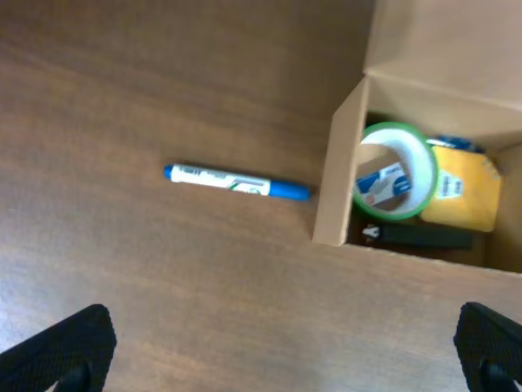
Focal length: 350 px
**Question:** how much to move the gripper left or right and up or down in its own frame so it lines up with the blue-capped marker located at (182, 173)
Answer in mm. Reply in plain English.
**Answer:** To line the gripper up with the blue-capped marker located at (182, 173) in its own frame, it should move 101mm left and 54mm down.

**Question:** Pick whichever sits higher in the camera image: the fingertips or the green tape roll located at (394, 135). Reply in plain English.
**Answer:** The green tape roll located at (394, 135) is higher in the camera image.

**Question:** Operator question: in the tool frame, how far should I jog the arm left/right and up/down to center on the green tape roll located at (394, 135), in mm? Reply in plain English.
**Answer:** Aligning the claw with the green tape roll located at (394, 135) in the end effector's frame takes 99mm right and 23mm down.

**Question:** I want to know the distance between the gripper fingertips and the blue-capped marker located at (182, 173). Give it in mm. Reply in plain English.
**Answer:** Distance from the claw tips to the blue-capped marker located at (182, 173) is estimated at 262mm.

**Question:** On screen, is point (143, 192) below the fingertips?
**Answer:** No.

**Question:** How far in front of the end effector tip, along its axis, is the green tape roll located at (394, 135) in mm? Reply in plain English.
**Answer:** Along the tool axis, the green tape roll located at (394, 135) sits beyond the tool tip by 255mm.

